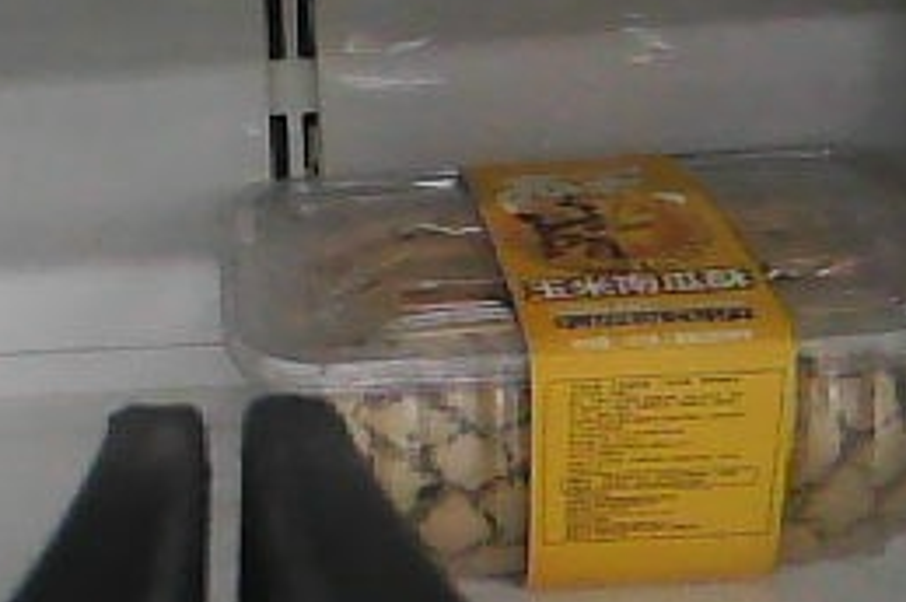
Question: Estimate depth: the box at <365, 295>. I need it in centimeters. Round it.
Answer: 53

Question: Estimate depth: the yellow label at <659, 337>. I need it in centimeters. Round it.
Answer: 48

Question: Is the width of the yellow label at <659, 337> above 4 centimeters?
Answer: yep

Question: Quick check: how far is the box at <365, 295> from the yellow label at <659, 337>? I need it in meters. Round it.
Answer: 0.09

